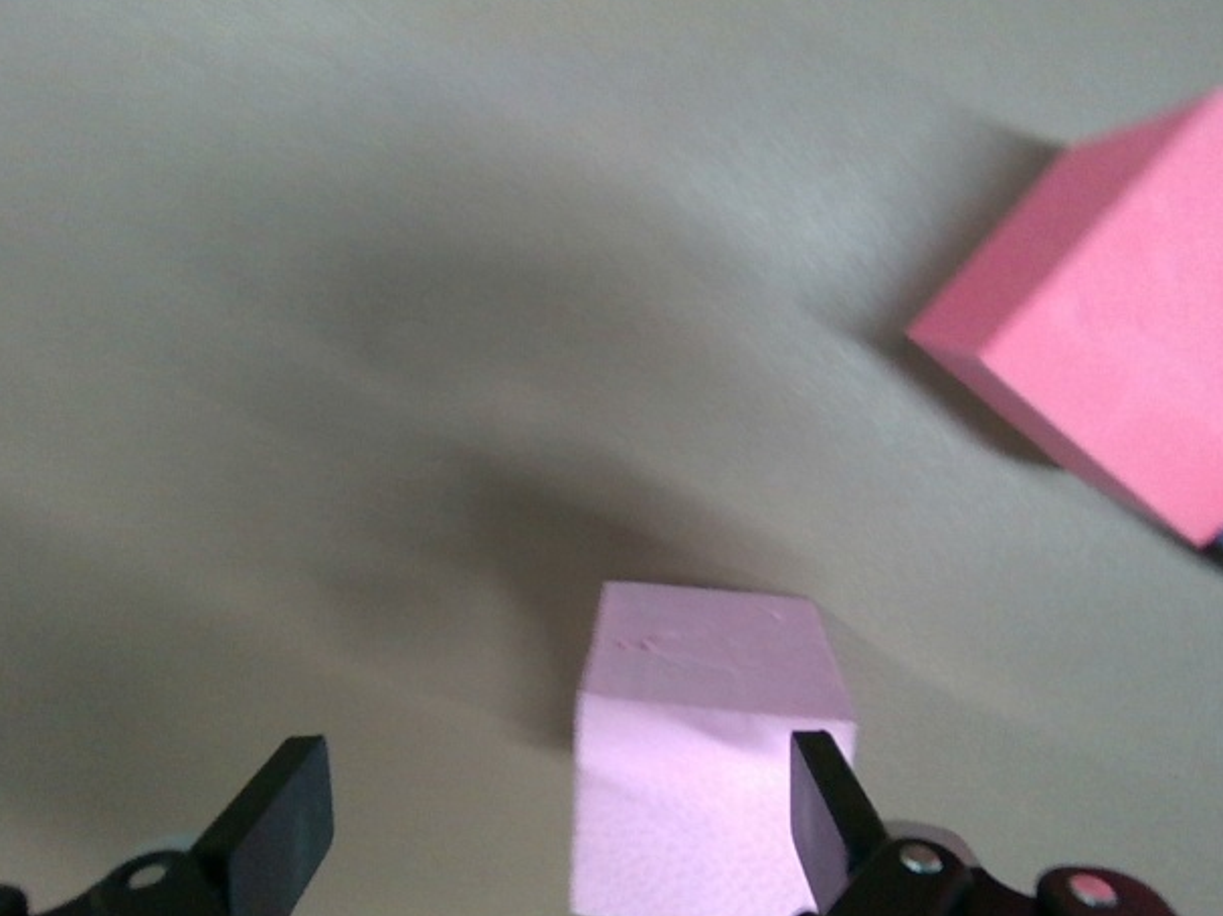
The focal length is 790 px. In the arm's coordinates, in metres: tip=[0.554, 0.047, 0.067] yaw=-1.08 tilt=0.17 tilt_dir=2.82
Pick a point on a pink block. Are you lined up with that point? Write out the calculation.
Pink block: at (700, 682)
Where the gripper would land: (568, 722)
Error right in the image ≈ 0.029 m
Error up in the image ≈ 0.005 m
Image right, in the arm's axes = (cos(yaw), sin(yaw)) = (cos(-1.08), sin(-1.08)) = (0.471, -0.882)
Image up, in the arm's axes = (-sin(yaw), cos(yaw)) = (0.882, 0.471)
Move = error right × image right + error up × image up = 0.029 × (0.471, -0.882) + 0.005 × (0.882, 0.471) = (0.018, -0.023) m
Goal = tip + move = (0.554, 0.047) + (0.018, -0.023) = (0.572, 0.024) m
Length of the move = √(0.018² + (-0.023)²) = 0.029 m
Lined up (within 0.02 m)? 0.029 ≥ 0.02, so no
